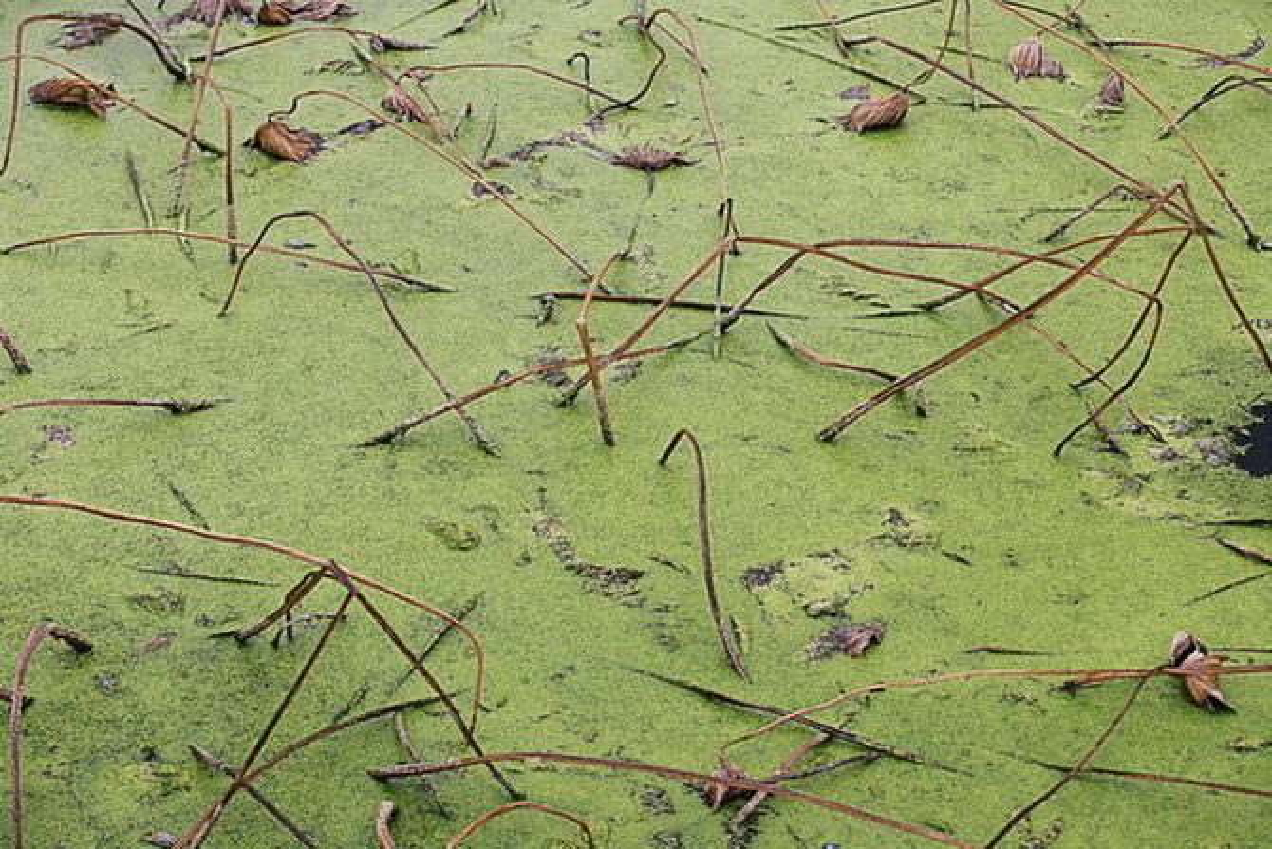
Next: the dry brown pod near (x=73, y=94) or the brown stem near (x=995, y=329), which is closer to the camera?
Should be the brown stem.
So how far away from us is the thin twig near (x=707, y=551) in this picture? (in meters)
It's 1.850 meters away.
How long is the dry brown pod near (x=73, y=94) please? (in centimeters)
Probably 12.1 centimeters.
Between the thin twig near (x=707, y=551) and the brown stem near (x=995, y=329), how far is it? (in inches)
Estimated: 16.5 inches.
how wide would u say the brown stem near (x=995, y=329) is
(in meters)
0.010 meters
